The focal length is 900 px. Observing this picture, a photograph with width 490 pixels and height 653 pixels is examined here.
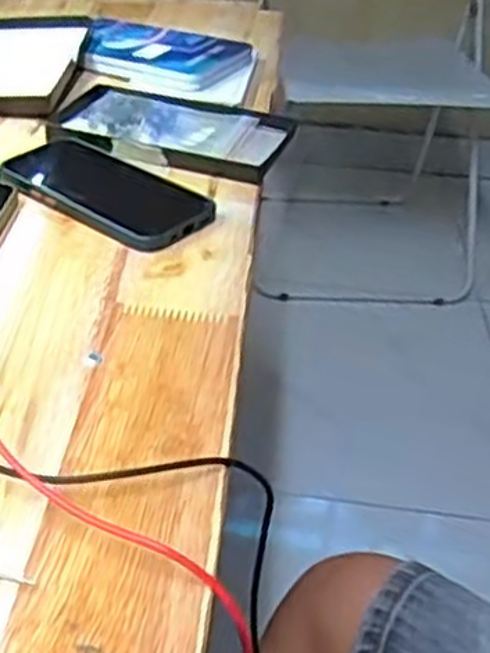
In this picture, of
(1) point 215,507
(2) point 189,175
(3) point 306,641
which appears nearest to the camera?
(1) point 215,507

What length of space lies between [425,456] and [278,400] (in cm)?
25.2

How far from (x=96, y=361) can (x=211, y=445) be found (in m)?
0.081

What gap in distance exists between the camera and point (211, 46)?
0.817 metres

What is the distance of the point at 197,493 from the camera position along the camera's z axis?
0.393 metres

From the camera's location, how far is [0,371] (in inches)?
17.47

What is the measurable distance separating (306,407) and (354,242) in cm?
60.6

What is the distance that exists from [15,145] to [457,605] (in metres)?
0.457

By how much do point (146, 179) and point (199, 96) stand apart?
17.7 centimetres

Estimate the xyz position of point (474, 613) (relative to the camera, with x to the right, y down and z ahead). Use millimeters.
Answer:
(127, 162, 548)

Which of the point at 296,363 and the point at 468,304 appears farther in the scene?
the point at 468,304

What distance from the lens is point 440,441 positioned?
5.154 feet

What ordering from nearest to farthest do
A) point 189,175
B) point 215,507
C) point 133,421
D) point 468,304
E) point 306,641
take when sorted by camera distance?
point 215,507
point 133,421
point 306,641
point 189,175
point 468,304

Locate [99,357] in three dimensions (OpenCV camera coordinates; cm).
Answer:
(-7.6, 1.6, 46.6)

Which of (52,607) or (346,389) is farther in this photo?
(346,389)

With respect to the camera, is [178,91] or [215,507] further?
[178,91]

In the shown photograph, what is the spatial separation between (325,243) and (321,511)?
83.1 cm

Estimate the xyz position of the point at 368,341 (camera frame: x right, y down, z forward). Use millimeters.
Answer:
(227, 25, 1766)

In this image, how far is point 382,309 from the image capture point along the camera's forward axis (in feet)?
6.092

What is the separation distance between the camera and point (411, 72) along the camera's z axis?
1.737 m

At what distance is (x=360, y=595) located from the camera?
582 millimetres

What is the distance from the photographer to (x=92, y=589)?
0.349m

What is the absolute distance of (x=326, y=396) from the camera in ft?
5.298
